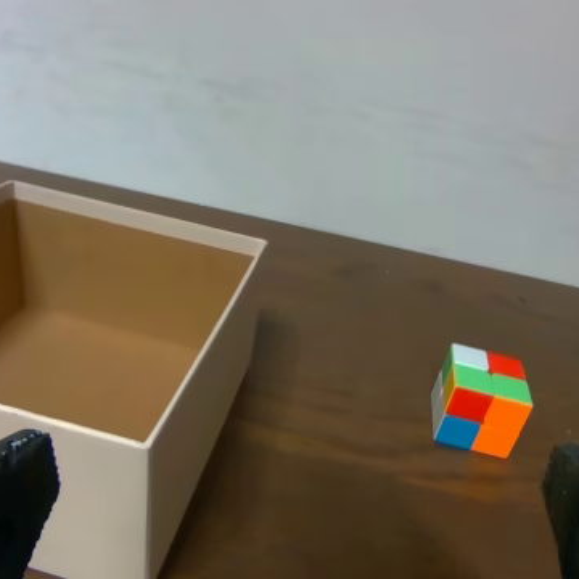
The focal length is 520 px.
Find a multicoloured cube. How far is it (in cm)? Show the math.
Position in the image: (481, 391)
Edges: (470, 450), (494, 353)
Apparent size = sqrt((494 - 470)^2 + (450 - 353)^2) = 100 px
Actual size: about 6.7 cm
Distance = focal length * actual size / apparent size = 520 * 6.7 / 100 = 34.8 cm
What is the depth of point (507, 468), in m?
0.340
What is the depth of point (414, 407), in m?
0.377
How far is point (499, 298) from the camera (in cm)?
54.8
